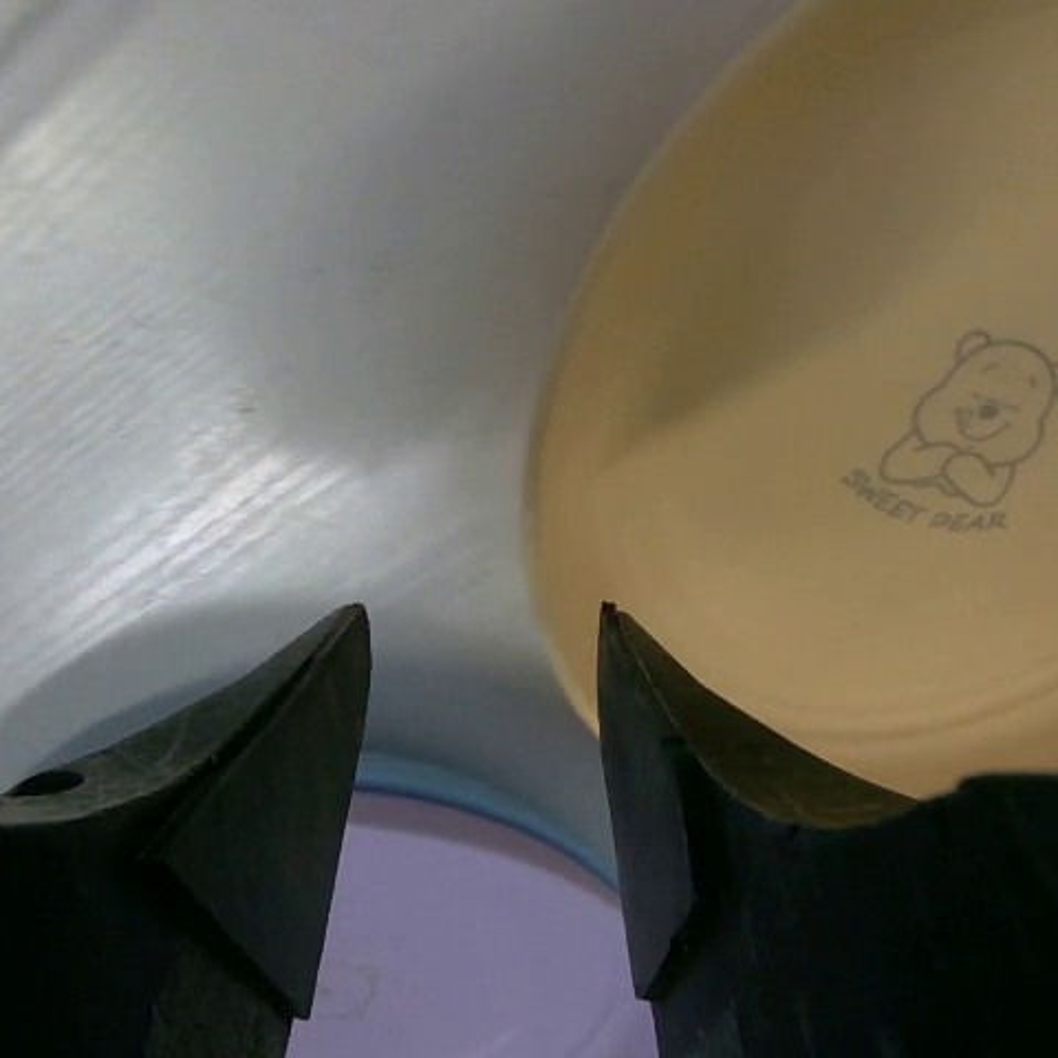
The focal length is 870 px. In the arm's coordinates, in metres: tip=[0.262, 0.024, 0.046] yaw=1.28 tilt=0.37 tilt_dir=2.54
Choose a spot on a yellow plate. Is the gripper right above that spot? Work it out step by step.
Yellow plate: pixel (869, 441)
Going straight down, the gripper lands at: (465, 518)
Error right in the image: about 0.088 m
Error up in the image: about 0.012 m
Image right, in the arm's axes = (cos(yaw), sin(yaw)) = (cos(1.28), sin(1.28)) = (0.287, 0.958)
Image up, in the arm's axes = (-sin(yaw), cos(yaw)) = (-0.958, 0.287)
Move = error right * image right + error up * image up = 0.088 * (0.287, 0.958) + 0.012 * (-0.958, 0.287) = (0.014, 0.088) m
Target = tip + move = (0.262, 0.024) + (0.014, 0.088) = (0.276, 0.112) m
Distance to move = sqrt(0.014^2 + 0.088^2) = 0.089 m
Lined up (within 0.02 m)? 0.089 >= 0.02, so no
